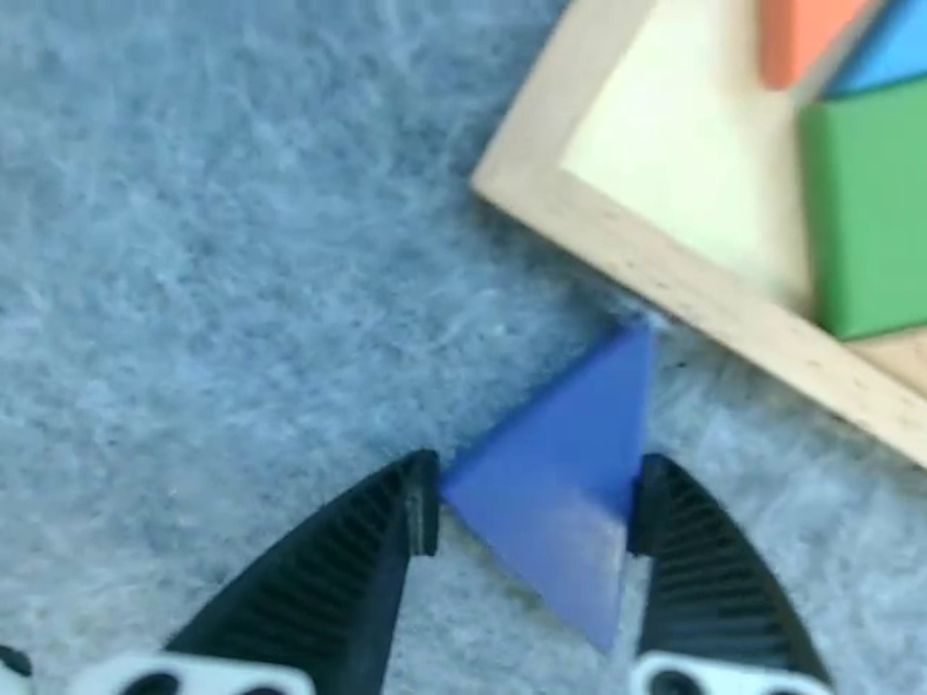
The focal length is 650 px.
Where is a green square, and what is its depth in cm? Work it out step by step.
Position in the image: (863, 144)
Opposite edges: (863, 94), (863, 335)
Apparent size = 335 - 94 = 241 px
Actual size ~ 3.4 cm
Distance = focal length * actual size / apparent size = 650 * 3.4 / 241 = 9.2 cm
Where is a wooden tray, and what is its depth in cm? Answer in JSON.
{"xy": [555, 170], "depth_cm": 9.3}
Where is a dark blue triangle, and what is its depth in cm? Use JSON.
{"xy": [542, 491], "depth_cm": 11.0}
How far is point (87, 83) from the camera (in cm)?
10.0
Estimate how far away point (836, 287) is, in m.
0.096
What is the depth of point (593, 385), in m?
0.104
